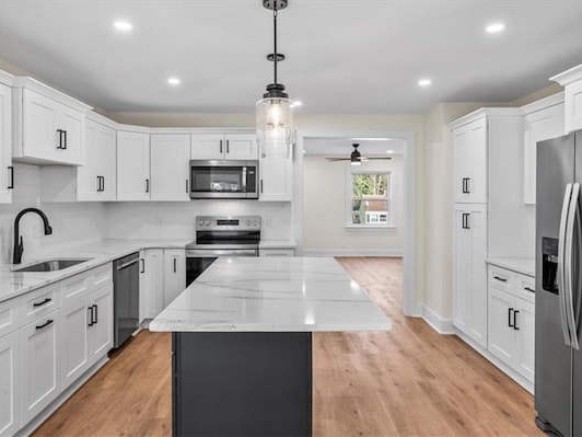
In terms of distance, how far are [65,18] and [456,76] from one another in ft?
10.1

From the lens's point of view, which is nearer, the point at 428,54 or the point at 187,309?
the point at 187,309

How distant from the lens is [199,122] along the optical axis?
507 centimetres

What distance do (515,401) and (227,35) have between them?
3259 mm

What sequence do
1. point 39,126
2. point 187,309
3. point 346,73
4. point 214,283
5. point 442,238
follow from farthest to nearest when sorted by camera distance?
point 442,238
point 346,73
point 39,126
point 214,283
point 187,309

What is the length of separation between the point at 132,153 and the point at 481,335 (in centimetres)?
409

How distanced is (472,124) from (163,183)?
342 centimetres

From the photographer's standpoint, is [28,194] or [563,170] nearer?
[563,170]

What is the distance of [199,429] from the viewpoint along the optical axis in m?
1.80

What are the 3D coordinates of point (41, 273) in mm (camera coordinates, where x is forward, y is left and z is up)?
(2612, 1654, -362)

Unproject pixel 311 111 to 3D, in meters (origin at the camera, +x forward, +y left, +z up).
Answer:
(4.86, -0.24, 1.30)

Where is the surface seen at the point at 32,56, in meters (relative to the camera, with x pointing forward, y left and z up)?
(3.05, 2.00, 1.25)

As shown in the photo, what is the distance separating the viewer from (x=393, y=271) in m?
8.18

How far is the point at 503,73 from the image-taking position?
355cm

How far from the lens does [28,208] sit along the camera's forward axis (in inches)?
126

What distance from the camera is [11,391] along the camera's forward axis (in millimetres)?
2127

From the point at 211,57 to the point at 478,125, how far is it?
2.52m

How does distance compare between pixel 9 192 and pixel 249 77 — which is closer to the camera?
pixel 9 192

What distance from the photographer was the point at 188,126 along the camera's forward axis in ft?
16.6

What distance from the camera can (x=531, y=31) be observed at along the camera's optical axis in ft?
8.74

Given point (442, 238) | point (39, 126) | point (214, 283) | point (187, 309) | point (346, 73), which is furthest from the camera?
point (442, 238)

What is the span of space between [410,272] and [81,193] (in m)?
3.83

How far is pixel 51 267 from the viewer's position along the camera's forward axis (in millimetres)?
3251
